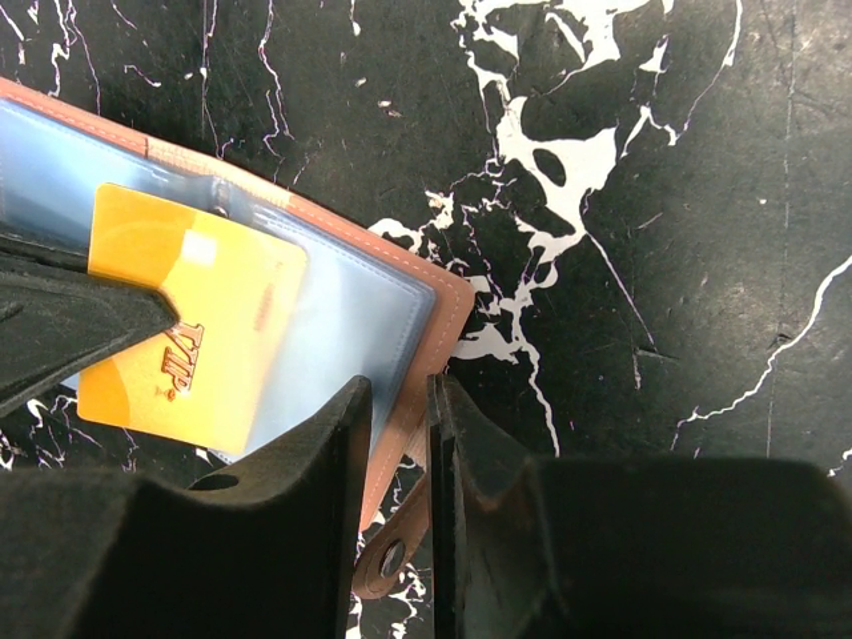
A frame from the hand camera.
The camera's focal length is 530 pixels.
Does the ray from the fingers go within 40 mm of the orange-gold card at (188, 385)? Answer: Nope
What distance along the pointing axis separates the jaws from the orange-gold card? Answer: 9 mm
